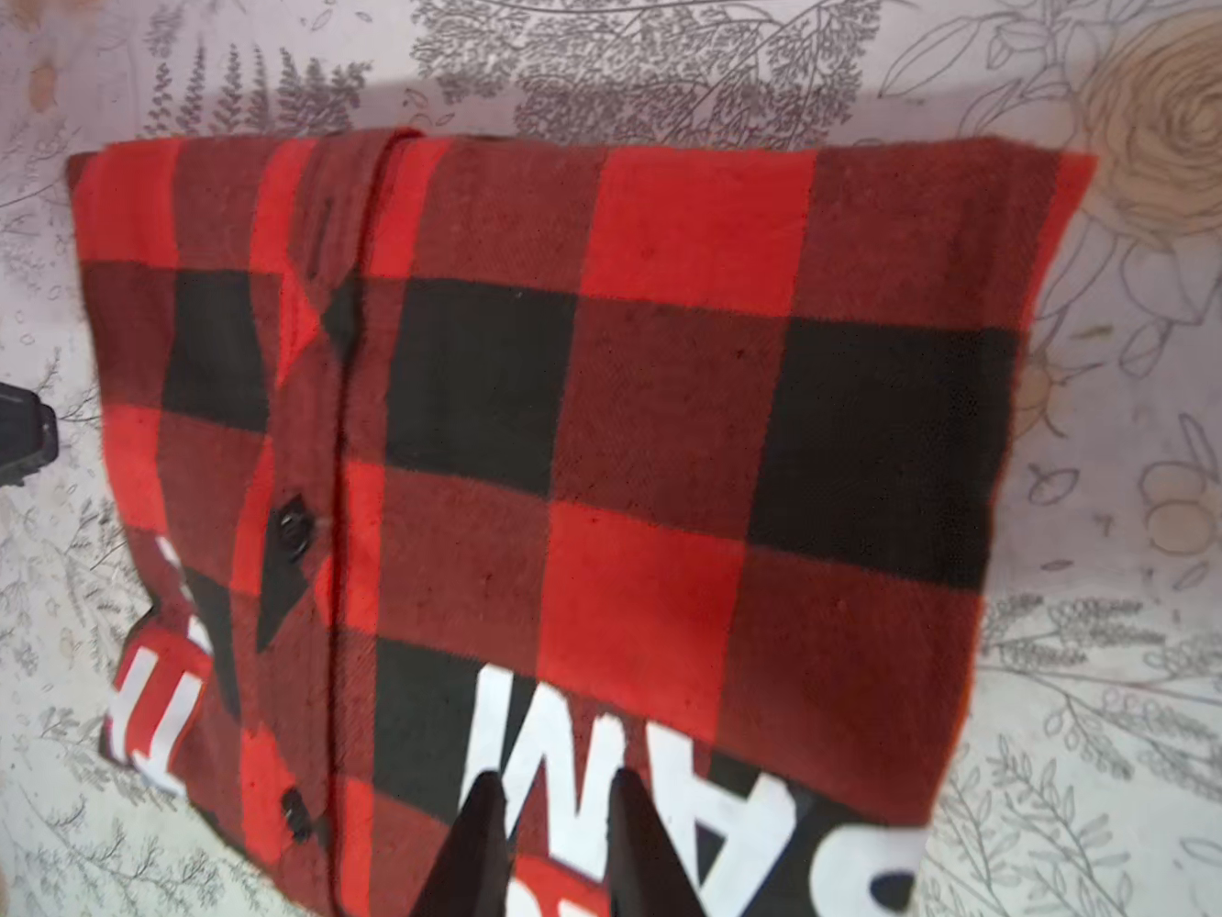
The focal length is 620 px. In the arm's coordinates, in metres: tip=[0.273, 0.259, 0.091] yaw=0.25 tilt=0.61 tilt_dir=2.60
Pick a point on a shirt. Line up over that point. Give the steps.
Shirt: at (593, 417)
Going straight down, the gripper lands at: (634, 703)
Gap right in the image: about -0.007 m
Gap up in the image: about 0.057 m
Image right, in the arm's axes = (cos(yaw), sin(yaw)) = (cos(0.25), sin(0.25)) = (0.969, 0.247)
Image up, in the arm's axes = (-sin(yaw), cos(yaw)) = (-0.247, 0.969)
Move = gap right * image right + gap up * image up = -0.007 * (0.969, 0.247) + 0.057 * (-0.247, 0.969) = (-0.021, 0.054) m
New position = tip + move = (0.273, 0.259) + (-0.021, 0.054) = (0.252, 0.313) m
Distance to move = sqrt((-0.021)^2 + 0.054^2) = 0.058 m
Lined up before moving (within 0.02 m)? 0.058 >= 0.02, so no
